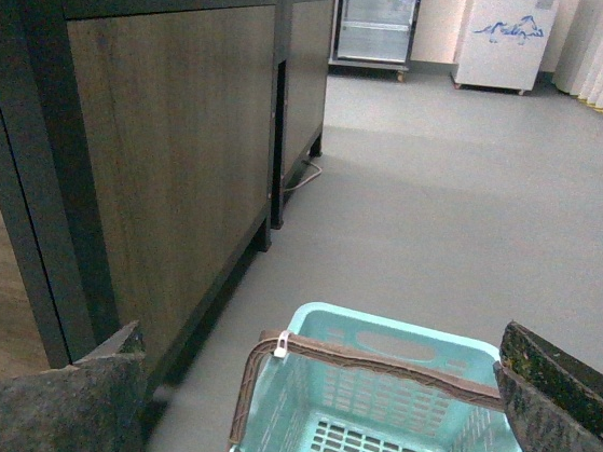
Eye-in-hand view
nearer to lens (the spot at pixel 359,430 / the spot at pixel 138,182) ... spot at pixel 138,182
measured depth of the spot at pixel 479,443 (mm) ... 513
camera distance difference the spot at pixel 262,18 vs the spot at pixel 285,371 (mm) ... 282
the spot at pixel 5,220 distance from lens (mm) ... 361
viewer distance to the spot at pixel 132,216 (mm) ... 451
